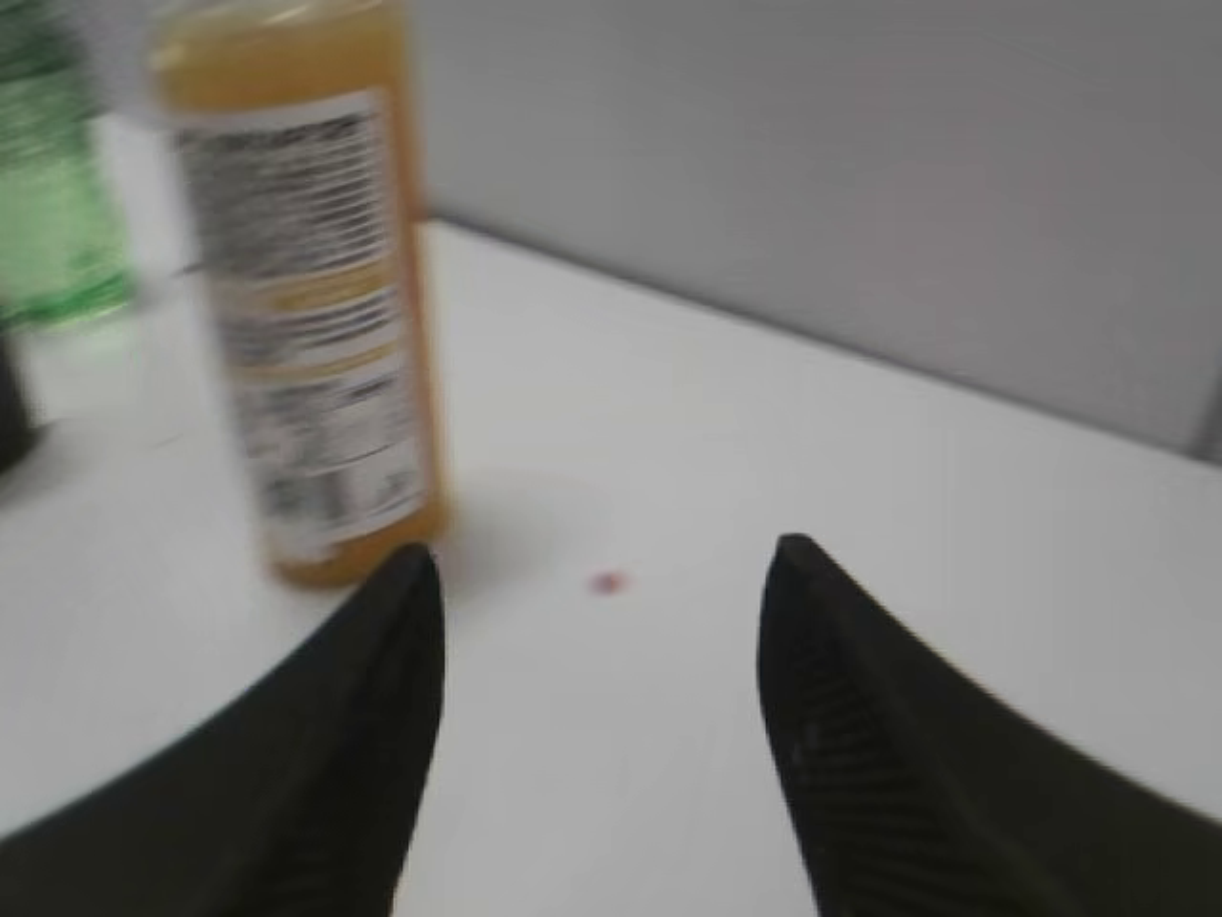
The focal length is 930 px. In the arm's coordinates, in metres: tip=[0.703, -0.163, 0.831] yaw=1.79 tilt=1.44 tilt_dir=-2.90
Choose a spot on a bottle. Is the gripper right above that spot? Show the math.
Bottle: at (287, 96)
Going straight down, the gripper lands: below the picture
Gap right in the picture ≈ -0.054 m
Gap up in the picture ≈ 0.099 m
Picture right, in the arm's axes = (cos(yaw), sin(yaw)) = (cos(1.79), sin(1.79)) = (-0.217, 0.976)
Picture up, in the arm's axes = (-sin(yaw), cos(yaw)) = (-0.976, -0.217)
Move = gap right × picture right + gap up × picture up = -0.054 × (-0.217, 0.976) + 0.099 × (-0.976, -0.217) = (-0.085, -0.074) m
Goal = tip + move = (0.703, -0.163) + (-0.085, -0.074) = (0.618, -0.237) m
Length of the move = √((-0.085)² + (-0.074)²) = 0.113 m
Lined up (within 0.02 m)? 0.113 ≥ 0.02, so no
